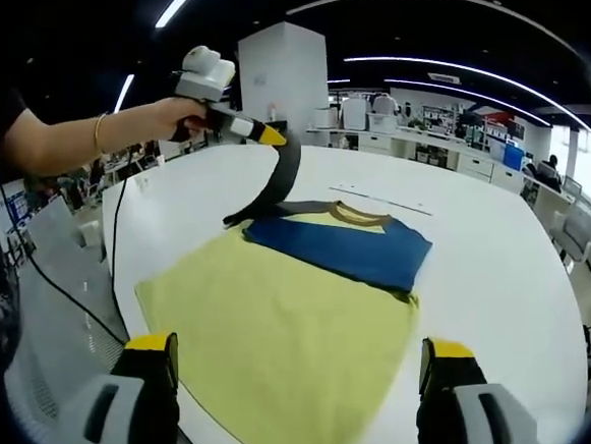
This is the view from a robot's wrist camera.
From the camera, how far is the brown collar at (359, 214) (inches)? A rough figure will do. As far as I can tell, the brown collar at (359, 214) is 18 inches from the camera.
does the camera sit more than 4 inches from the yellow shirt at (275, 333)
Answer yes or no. Yes.
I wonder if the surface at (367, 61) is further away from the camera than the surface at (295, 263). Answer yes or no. Yes.
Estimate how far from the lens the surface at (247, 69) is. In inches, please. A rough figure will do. From where the picture was taken, the surface at (247, 69) is about 104 inches away.
